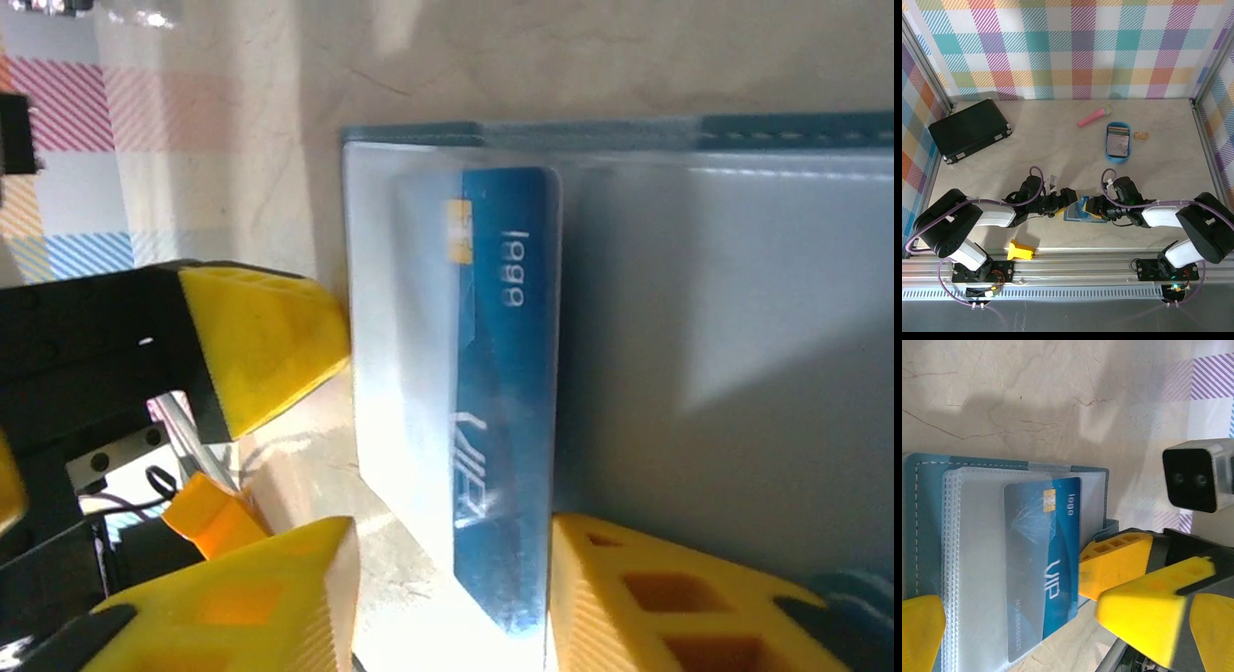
tcp to the blue card seen at 506,364 along the approach axis, how far
I need it in cm.
~0.7 centimeters

Tell me how to nudge the arm so it's aiming right at the blue card seen at 506,364. I need it in cm.
0.9 centimeters to the right / 3.1 centimeters up

